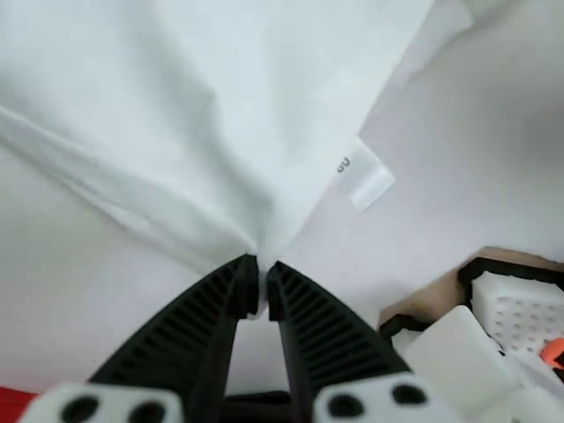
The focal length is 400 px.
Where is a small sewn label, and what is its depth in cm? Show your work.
Location: (363, 180)
Edge pixels: (344, 190), (378, 158)
Size in pixels = √((378 − 344)² + (190 − 158)²) = 47 px
Actual size ≈ 2.1 cm
Distance from the camera = focal length × actual size / size in pixels = 400 × 2.1 / 47 = 17.9 cm
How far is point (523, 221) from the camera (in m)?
0.202
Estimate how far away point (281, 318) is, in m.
0.109
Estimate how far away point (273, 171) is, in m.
0.160
